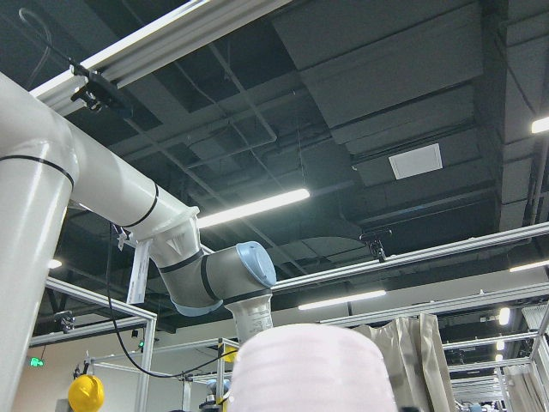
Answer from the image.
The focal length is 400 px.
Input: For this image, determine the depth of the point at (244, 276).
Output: Approximately 88.1 centimeters.
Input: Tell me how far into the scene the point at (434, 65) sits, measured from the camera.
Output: Approximately 305.0 centimeters.
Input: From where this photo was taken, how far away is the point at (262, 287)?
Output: Approximately 89.0 centimeters.
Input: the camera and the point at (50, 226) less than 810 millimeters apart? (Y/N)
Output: Y.
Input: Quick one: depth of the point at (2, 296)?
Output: Approximately 51.9 centimeters.
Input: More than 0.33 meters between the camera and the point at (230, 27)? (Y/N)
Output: Y.
